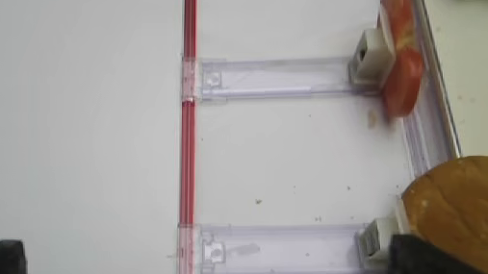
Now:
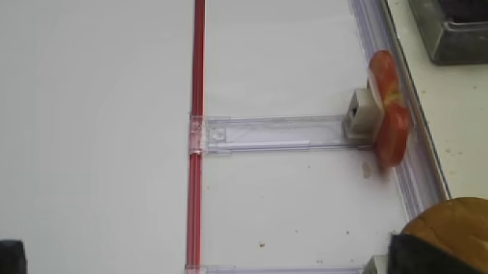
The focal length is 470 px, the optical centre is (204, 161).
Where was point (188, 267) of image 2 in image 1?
[181, 226]
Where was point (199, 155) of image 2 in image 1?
[193, 103]
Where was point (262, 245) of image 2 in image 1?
[259, 202]
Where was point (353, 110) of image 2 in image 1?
[361, 52]
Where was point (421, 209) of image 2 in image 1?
[427, 162]
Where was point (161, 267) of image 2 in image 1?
[153, 226]
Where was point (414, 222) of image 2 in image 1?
[420, 180]
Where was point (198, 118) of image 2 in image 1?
[191, 61]
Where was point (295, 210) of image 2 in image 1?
[295, 163]
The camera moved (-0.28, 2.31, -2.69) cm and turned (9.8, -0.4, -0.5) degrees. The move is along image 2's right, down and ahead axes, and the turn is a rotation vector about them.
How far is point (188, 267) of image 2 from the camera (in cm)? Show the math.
Match in image 1: (181, 226)
Lens distortion: small
Corrected for the turn = (181, 226) rotated by (-9.8, 0.4, 0.5) degrees = (183, 311)
Disparity in y = 311 - 267 = 44 px
Pixels from centre = 311 - 161 = 150 px
Depth = (focal length * move down - pixels from centre * move ahead) / disparity = (470 * 2.31 - 150 * (-2.69)) / 44 = (1085.7 - (-403.5)) / 44 = 1489.2 / 44 = 33.8 cm
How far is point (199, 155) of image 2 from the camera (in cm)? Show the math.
Match in image 1: (193, 103)
Lens distortion: small
Corrected for the turn = (193, 103) rotated by (-9.8, 0.4, 0.5) degrees = (197, 184)
Disparity in y = 184 - 155 = 29 px
Pixels from centre = 184 - 161 = 23 px
Depth = (focal length * move down - pixels from centre * move ahead) / disparity = (470 * 2.31 - 23 * (-2.69)) / 29 = (1085.7 - (-61.87)) / 29 = 1147.57 / 29 = 39.6 cm
